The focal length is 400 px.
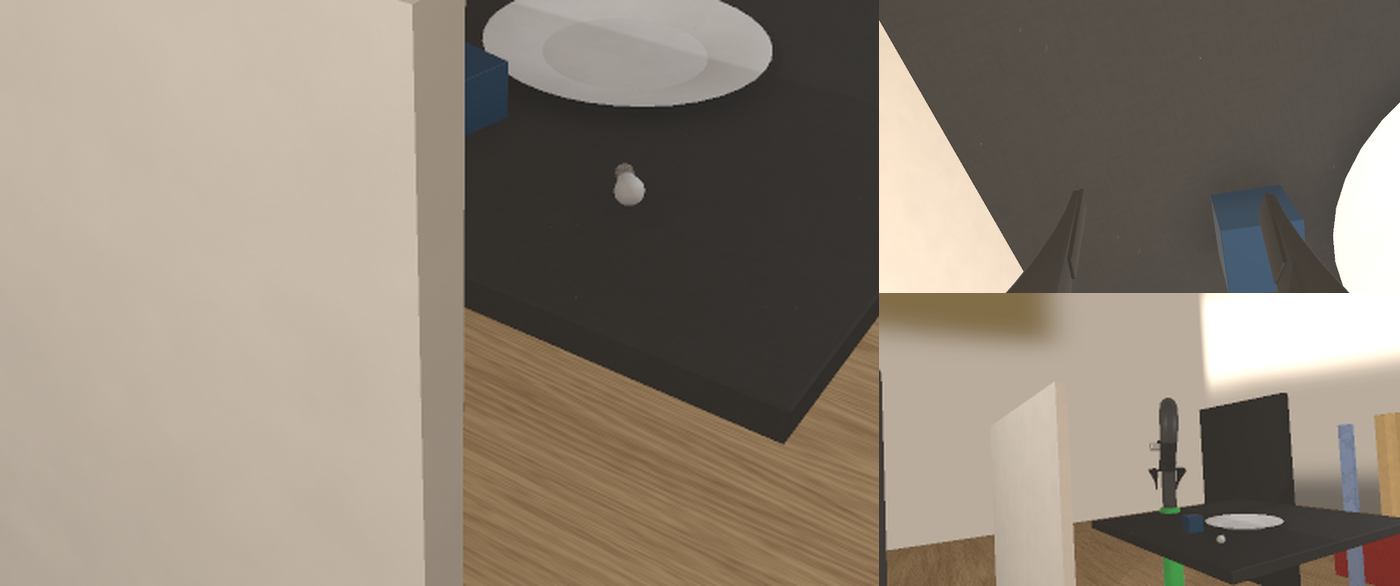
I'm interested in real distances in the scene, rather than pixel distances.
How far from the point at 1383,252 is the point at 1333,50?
0.514ft

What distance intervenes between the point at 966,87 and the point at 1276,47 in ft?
0.698

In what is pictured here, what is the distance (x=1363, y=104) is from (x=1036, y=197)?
0.244 metres

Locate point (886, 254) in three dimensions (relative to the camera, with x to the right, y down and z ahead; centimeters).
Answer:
(-40.2, 17.2, 64.3)

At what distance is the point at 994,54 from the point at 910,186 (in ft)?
1.915

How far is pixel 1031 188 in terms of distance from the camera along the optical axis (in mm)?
307

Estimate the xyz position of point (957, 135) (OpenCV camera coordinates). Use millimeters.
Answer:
(-133, -9, 295)

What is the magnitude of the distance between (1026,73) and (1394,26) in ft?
0.798

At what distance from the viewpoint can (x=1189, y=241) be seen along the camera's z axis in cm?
31.7

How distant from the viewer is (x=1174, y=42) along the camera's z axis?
10.51 inches

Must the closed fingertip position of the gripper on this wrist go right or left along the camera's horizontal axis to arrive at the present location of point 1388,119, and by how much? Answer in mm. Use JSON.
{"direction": "right", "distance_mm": 148}

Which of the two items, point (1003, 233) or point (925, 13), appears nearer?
point (925, 13)

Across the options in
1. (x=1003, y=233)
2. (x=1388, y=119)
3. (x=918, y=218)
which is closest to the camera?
(x=1388, y=119)

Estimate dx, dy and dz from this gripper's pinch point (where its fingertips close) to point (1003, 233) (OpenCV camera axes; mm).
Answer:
(-121, 48, 166)

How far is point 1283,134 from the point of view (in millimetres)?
285

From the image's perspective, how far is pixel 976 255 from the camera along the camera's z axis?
856 mm

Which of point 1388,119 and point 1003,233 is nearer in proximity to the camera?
point 1388,119

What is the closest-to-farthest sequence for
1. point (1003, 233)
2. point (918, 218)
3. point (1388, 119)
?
point (1388, 119) → point (1003, 233) → point (918, 218)

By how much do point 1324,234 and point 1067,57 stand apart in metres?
0.233

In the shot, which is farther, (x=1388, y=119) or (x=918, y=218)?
(x=918, y=218)

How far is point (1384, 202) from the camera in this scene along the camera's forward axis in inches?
11.34

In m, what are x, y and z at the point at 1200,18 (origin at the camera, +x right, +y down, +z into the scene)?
(0.040, -0.083, 0.261)

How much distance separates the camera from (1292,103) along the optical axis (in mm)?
277

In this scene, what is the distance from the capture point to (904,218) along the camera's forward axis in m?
0.701

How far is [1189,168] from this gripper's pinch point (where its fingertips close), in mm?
144

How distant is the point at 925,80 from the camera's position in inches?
11.11

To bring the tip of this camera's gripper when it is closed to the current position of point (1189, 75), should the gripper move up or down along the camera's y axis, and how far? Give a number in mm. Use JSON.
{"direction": "up", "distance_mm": 69}
